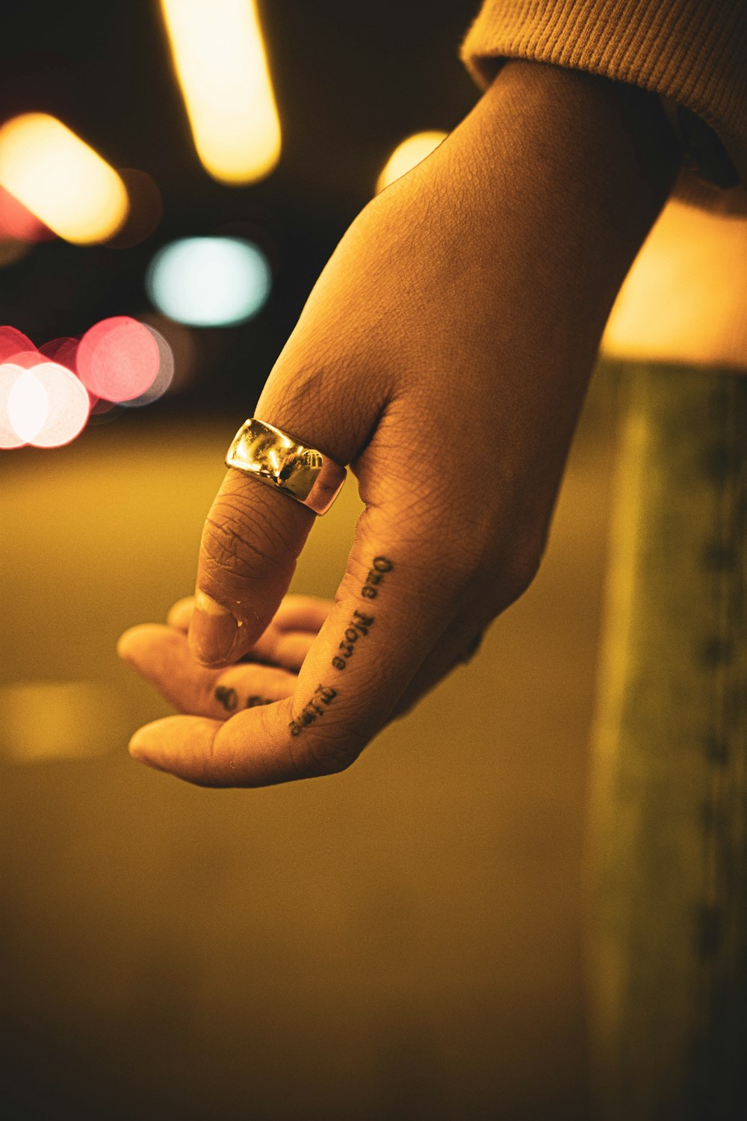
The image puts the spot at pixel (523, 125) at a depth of 6.9 in.
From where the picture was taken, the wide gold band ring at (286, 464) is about 6.4 in away.
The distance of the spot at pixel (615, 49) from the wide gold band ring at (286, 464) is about 3.9 in.
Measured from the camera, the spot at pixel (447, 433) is 6.4 in away.
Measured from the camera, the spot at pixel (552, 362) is 6.9 in away.
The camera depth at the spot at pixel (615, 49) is 6.6 in.
